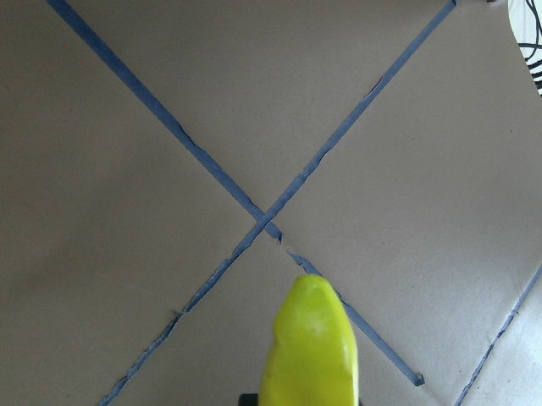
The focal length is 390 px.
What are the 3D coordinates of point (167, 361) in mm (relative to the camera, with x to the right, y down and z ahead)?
(-88, 132, 331)

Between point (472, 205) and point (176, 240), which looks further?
point (472, 205)

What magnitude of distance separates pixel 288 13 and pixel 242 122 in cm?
10.5

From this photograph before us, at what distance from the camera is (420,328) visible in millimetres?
473

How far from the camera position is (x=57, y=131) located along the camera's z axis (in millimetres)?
275

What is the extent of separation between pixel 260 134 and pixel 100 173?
13.5 centimetres

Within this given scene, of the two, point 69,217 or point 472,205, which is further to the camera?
point 472,205

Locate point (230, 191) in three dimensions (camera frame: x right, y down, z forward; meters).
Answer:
(-0.035, -0.012, 0.341)

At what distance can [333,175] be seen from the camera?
0.389 meters

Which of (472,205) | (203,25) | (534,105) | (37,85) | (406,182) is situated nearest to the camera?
(37,85)

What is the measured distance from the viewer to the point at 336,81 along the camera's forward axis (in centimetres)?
37.8

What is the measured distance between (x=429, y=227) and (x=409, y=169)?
0.253ft

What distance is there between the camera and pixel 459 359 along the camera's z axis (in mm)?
516

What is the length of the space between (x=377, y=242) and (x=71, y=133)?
309 mm

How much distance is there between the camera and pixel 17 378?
0.921 ft

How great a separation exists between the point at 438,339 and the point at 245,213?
0.315 metres

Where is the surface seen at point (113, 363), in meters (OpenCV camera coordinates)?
(-0.125, 0.125, 0.311)

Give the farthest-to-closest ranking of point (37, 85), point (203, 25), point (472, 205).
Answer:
1. point (472, 205)
2. point (203, 25)
3. point (37, 85)

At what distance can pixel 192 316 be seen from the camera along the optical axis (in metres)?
0.337

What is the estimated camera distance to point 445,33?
437mm

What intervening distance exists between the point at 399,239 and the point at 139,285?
280mm

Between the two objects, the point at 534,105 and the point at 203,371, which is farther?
the point at 534,105

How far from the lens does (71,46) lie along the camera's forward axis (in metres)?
0.273
